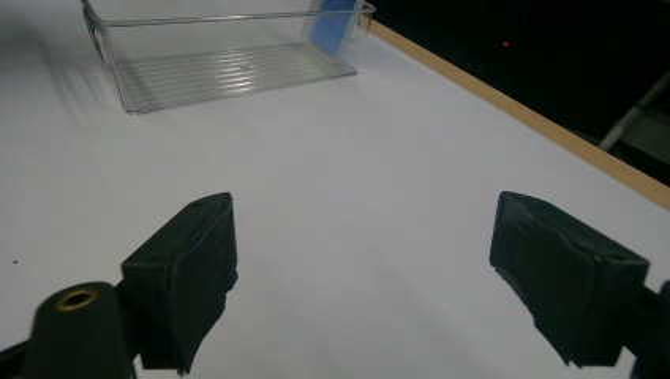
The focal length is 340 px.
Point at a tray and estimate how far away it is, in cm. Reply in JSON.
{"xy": [206, 75], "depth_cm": 34.5}
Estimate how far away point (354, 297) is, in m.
0.198
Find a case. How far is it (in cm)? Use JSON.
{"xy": [332, 19], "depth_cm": 39.2}
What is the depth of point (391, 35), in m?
0.583
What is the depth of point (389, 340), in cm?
18.3
